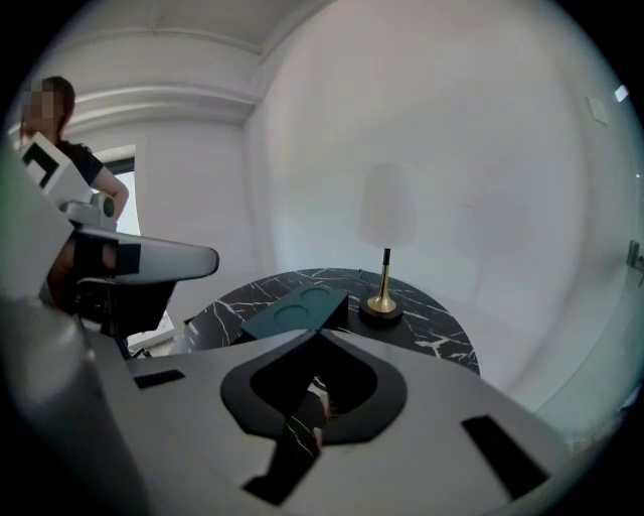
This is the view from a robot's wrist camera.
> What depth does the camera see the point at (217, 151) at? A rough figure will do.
1.13 metres.
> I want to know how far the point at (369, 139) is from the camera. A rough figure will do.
0.51 metres.
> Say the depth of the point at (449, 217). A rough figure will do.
0.41 metres.
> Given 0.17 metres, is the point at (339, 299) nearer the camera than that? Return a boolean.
False
